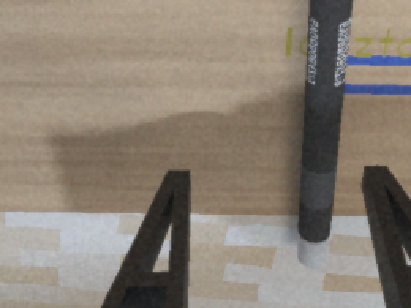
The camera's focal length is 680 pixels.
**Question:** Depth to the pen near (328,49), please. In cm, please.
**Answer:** 13.6 cm

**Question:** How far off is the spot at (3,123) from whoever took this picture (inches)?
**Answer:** 6.5 in

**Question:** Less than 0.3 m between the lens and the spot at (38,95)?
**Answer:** yes

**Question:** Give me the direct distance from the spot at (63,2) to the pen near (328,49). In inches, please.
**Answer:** 2.2 in

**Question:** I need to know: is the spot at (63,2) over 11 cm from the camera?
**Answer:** yes

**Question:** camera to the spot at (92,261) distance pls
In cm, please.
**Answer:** 20.4 cm

